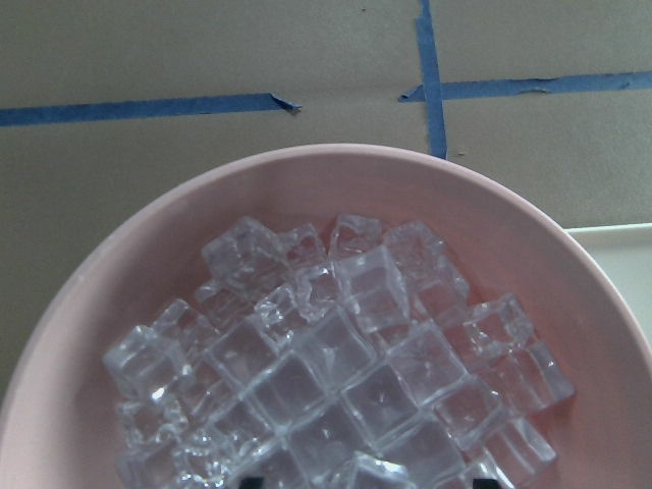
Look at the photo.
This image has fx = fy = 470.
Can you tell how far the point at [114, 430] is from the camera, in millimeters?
179mm or so.

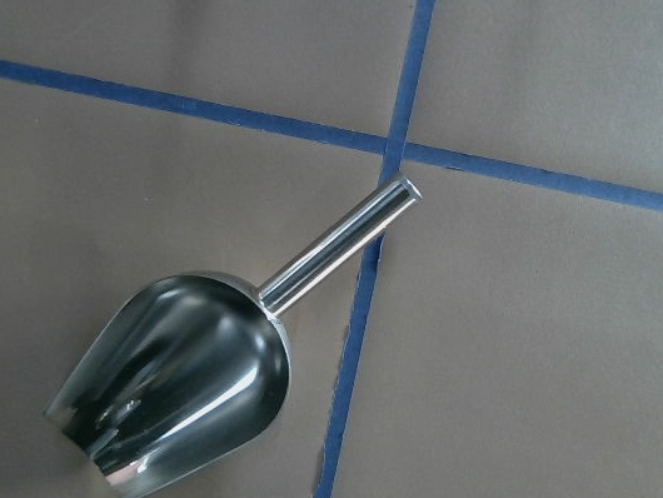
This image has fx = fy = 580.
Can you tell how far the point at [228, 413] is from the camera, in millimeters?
306mm or so.

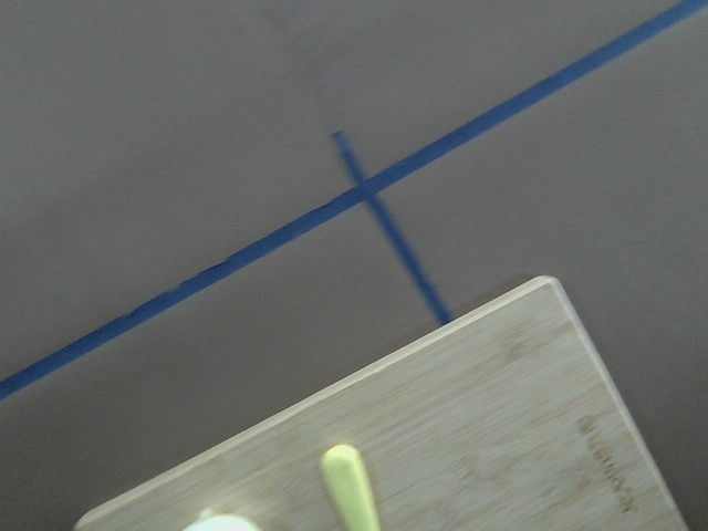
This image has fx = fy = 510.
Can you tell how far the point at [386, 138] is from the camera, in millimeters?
313mm or so.

